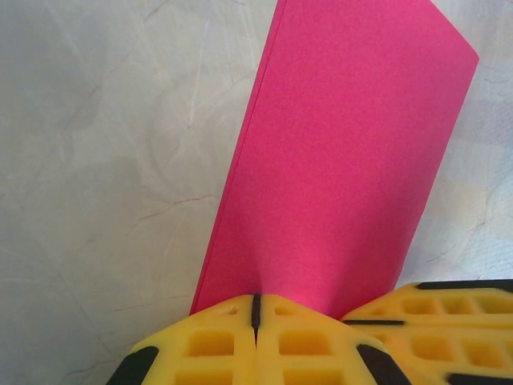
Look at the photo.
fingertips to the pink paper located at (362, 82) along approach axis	20 mm
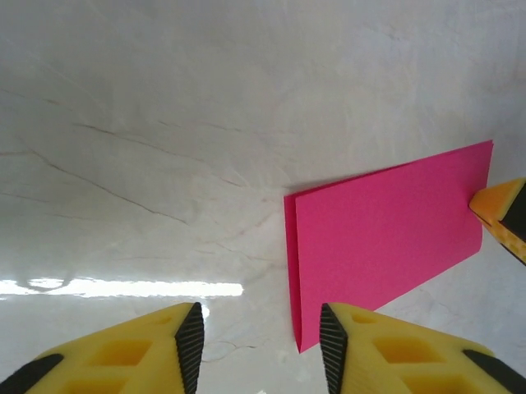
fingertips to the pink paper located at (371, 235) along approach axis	100 mm
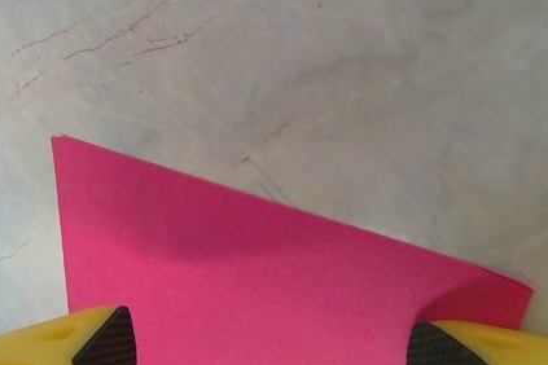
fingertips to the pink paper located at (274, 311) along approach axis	7 mm
